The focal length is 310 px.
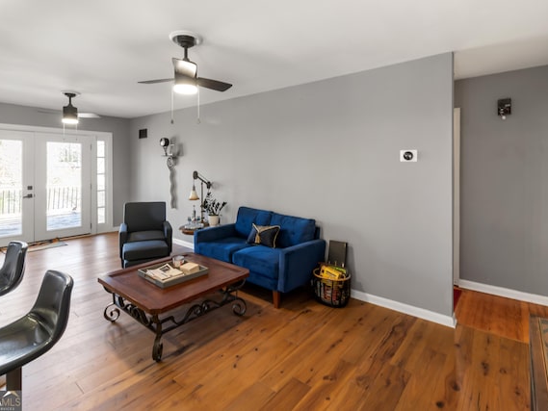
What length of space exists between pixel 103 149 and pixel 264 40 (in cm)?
525

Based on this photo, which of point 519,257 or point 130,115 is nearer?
point 519,257

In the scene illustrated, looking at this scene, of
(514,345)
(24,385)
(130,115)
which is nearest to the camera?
(24,385)

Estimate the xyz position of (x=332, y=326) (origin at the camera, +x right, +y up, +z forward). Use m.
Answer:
(0.54, -1.11, 2.86)

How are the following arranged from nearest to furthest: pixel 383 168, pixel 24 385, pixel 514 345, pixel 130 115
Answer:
pixel 24 385 → pixel 514 345 → pixel 383 168 → pixel 130 115

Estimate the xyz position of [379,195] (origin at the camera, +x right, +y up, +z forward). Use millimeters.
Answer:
(1110, 101, 3283)

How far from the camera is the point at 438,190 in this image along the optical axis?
9.59 ft

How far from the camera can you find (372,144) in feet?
10.8

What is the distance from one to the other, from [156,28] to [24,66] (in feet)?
6.45

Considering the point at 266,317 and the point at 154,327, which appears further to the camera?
the point at 266,317

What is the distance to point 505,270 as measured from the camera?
350 centimetres

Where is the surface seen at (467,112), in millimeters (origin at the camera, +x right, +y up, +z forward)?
(2203, 1064, 3582)

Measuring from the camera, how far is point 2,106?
5.11 meters

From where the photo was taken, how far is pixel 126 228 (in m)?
4.24

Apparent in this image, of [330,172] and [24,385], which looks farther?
[330,172]

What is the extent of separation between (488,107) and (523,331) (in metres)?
2.30

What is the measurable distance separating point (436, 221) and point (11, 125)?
657 centimetres

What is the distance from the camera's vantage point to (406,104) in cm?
307

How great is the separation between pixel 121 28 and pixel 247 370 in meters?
2.73

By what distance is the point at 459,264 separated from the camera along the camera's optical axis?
3777 mm

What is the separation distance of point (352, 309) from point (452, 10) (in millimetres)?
2669

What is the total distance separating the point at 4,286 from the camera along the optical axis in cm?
210

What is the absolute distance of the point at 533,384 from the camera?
1132 mm
